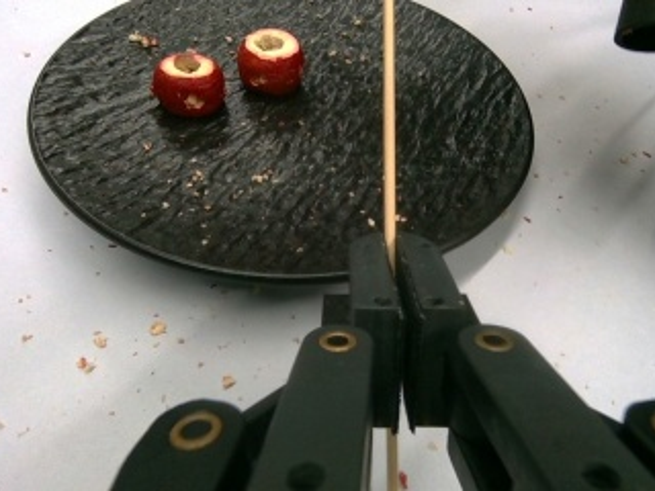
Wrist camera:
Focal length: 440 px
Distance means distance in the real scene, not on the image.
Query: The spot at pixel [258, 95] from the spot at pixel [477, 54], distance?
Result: 11.3 cm.
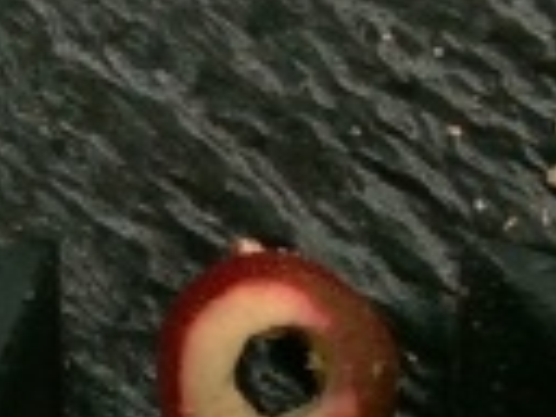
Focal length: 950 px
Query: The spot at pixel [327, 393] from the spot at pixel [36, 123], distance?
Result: 5.2 cm.
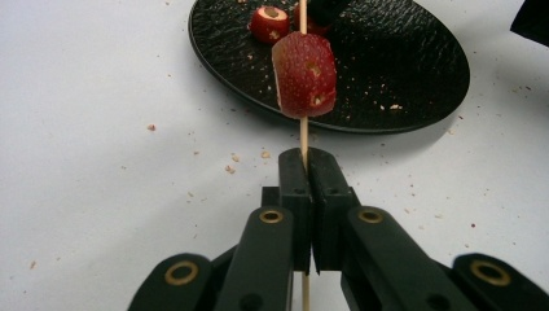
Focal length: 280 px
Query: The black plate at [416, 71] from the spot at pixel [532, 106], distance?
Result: 10.4 cm.
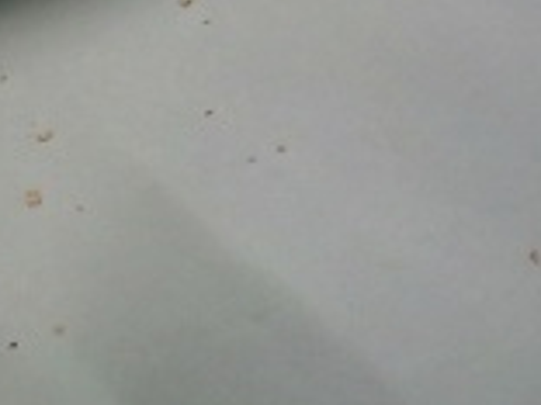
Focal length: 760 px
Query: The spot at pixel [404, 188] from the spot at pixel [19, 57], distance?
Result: 8.2 cm.
